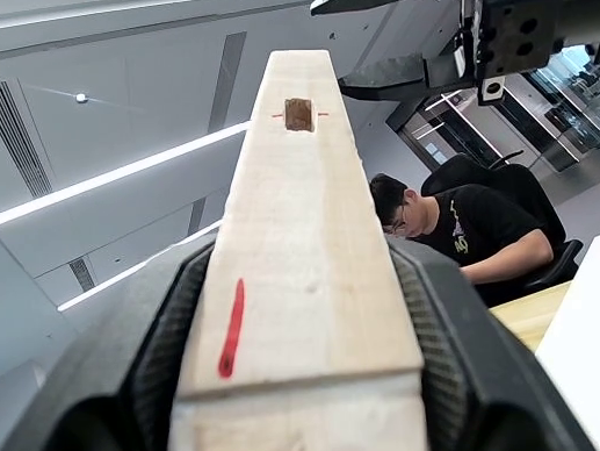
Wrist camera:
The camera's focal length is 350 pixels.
Does the point at column 338, row 267 fall at a range of less than 1.5 inches from the camera? Answer yes or no.
No
Please report the distance between the lens and the point at column 329, row 343.
2.5 inches
What's the z-distance of the pale square wooden leg @ column 293, row 214 from the camera?
3.4 inches
At what distance from the camera does the point at column 526, row 235 appear?
42.1 inches
At what distance from the camera does the point at column 334, row 208 appear?
3.5 inches
Find the depth of the point at column 419, row 349.
2.5 inches
